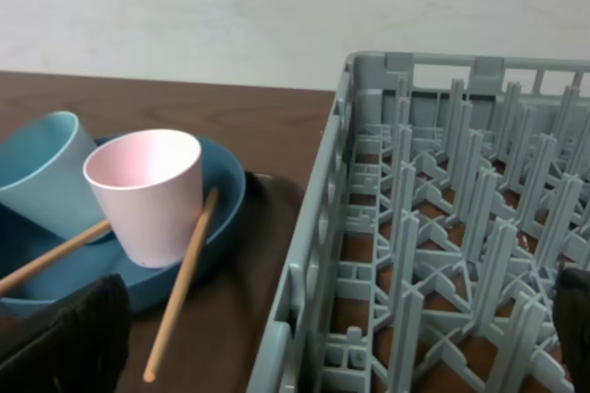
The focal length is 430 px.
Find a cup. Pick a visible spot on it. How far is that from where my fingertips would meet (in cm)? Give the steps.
Where the fingertips would meet: at (331, 310), depth ≈ 9.5 cm
Cup: at (142, 171), depth ≈ 32.7 cm
Ahead = object depth - fingertip depth = 32.7 - 9.5 = 23.2 cm
Right of the fingertips ≈ -14.4 cm
Down from the fingertips ≈ -2.0 cm
Total distance = √(ahead² + right² + down²) = √(23.2² + (-14.4)² + (-2.0)²) = 27.4 cm
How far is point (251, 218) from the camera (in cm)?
37.8
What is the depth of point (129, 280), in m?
0.312
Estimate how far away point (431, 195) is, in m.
0.393
